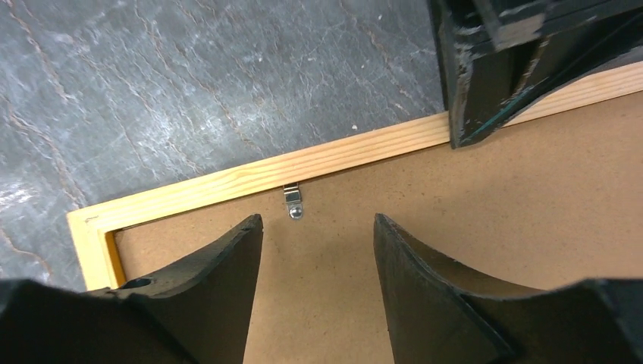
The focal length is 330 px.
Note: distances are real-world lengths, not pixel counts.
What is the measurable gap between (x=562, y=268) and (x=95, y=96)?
271mm

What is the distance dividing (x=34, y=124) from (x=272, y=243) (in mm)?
145

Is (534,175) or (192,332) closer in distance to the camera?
(192,332)

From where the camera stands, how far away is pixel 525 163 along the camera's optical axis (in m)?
0.17

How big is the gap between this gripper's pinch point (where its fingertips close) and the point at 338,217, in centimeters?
2.6

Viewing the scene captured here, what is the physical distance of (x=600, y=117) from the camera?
0.18m

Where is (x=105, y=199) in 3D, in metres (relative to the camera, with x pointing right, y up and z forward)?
(-0.118, -0.009, 0.178)

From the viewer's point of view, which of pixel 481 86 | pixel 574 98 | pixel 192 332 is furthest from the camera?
pixel 574 98

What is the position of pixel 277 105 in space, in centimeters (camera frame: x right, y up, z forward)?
(-2.3, 4.3, 18.0)

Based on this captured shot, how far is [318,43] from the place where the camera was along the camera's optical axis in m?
0.18

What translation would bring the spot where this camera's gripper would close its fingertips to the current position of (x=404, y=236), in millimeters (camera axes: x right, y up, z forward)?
(30, -1, -37)

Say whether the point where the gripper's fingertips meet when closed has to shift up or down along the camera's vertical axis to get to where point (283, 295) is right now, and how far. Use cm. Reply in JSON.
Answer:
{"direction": "down", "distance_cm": 4.2}

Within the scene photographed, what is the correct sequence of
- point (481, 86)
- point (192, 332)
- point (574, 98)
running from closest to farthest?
point (192, 332)
point (481, 86)
point (574, 98)

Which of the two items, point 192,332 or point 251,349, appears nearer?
point 192,332

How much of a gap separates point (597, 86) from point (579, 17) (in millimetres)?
112

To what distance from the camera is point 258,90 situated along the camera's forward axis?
0.591 feet

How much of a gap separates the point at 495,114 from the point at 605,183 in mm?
91

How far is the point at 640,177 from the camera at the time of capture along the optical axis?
0.580 ft

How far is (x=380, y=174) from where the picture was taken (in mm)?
173

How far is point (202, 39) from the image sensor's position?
179mm

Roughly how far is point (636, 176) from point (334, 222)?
166 millimetres

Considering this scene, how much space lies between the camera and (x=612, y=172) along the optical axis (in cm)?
17.6

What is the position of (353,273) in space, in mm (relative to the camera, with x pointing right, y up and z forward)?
(18, -48, 174)

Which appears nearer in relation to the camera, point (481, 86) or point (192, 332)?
point (192, 332)

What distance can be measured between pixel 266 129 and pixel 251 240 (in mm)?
77

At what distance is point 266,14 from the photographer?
18.0 cm

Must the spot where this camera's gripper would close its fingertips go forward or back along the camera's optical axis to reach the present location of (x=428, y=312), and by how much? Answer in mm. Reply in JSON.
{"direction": "back", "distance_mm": 76}
